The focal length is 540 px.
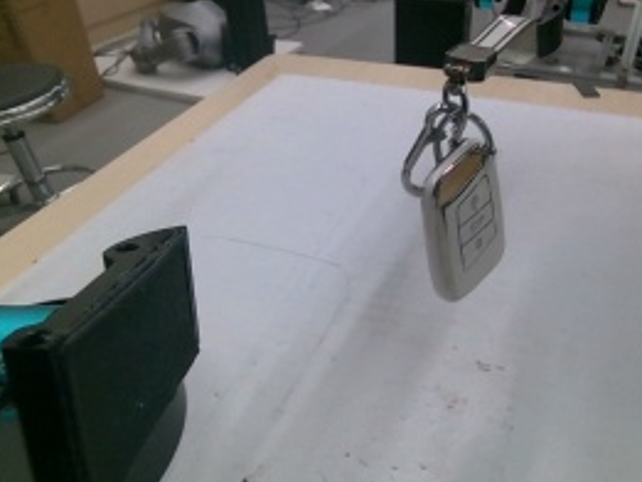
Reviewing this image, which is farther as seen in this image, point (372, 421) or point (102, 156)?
point (102, 156)

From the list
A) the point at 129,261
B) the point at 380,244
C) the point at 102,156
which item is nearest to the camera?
the point at 129,261

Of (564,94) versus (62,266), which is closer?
(62,266)

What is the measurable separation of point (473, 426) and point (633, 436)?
0.084m

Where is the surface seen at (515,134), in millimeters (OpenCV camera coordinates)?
(200, -110, 531)

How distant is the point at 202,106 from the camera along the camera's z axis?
0.681 meters

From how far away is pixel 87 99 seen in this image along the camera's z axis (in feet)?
7.057

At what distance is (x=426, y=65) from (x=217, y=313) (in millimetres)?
2024

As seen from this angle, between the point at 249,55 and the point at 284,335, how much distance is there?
4.153ft

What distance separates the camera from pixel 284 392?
31.4 cm

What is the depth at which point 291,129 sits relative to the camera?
57.0cm

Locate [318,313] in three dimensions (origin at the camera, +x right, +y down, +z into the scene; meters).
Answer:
(-0.001, 0.048, 0.360)

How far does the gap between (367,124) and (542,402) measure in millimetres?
359

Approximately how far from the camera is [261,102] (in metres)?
0.631

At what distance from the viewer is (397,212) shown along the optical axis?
0.441 meters

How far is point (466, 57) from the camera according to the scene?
0.195 metres

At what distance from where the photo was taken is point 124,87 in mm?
2310

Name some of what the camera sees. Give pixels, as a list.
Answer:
- silver car key fob (463, 220)
